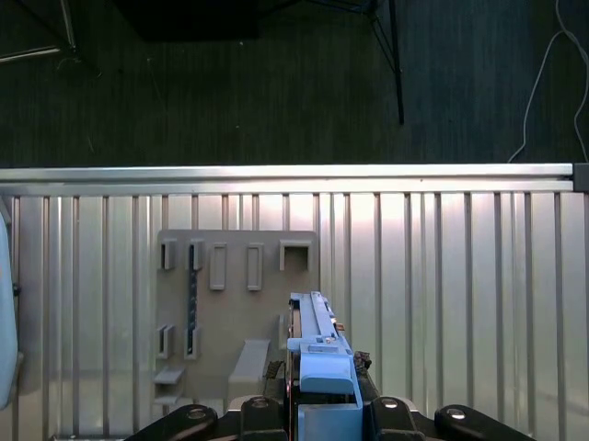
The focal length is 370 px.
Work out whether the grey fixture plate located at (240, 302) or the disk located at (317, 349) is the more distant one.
the grey fixture plate
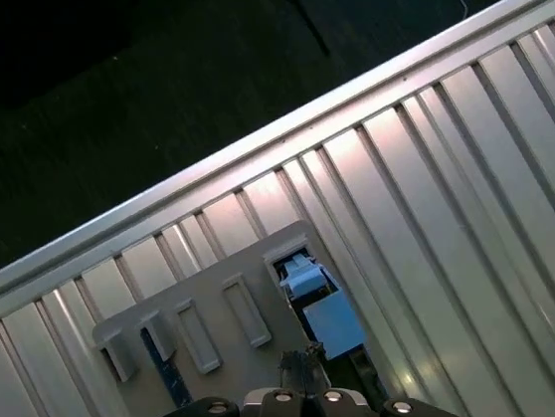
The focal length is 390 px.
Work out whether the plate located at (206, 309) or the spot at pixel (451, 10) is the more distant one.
the spot at pixel (451, 10)
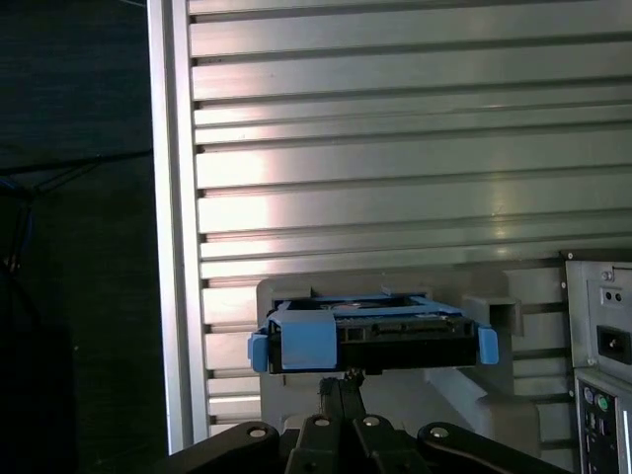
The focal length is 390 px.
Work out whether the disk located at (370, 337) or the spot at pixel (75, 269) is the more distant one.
the spot at pixel (75, 269)
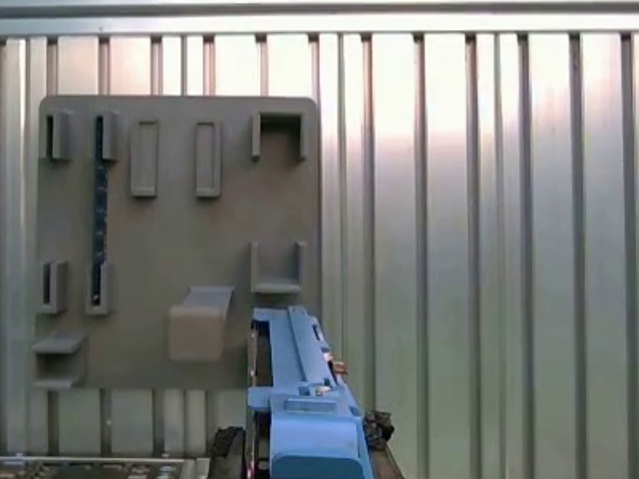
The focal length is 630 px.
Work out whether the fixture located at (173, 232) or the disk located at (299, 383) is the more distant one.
the fixture
